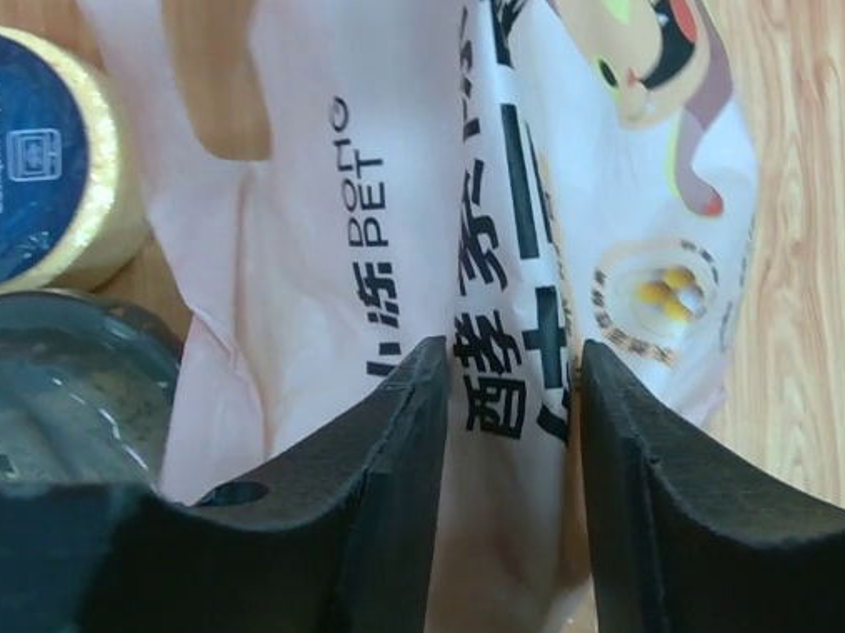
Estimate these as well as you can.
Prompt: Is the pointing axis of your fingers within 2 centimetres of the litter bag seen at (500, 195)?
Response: no

